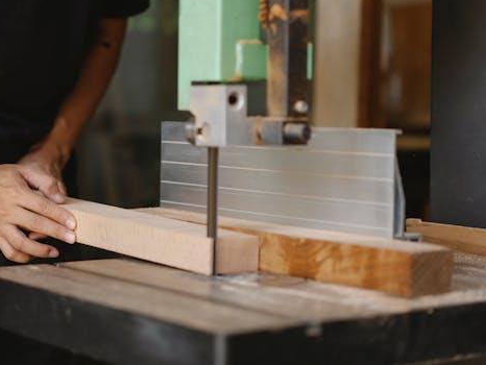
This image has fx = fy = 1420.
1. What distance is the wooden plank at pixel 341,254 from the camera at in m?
1.66m
